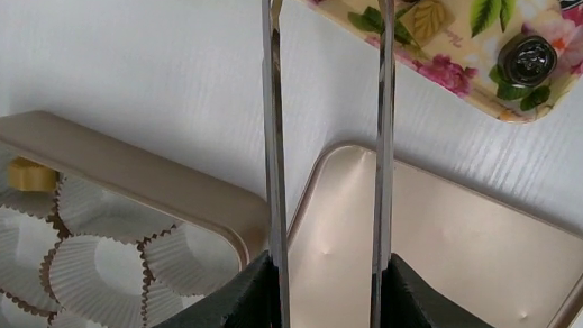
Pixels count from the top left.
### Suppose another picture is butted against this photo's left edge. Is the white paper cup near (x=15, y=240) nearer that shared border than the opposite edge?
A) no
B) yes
B

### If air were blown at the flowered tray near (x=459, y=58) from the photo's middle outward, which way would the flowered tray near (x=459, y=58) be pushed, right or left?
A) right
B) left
A

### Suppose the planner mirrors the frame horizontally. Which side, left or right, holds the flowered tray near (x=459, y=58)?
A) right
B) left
B

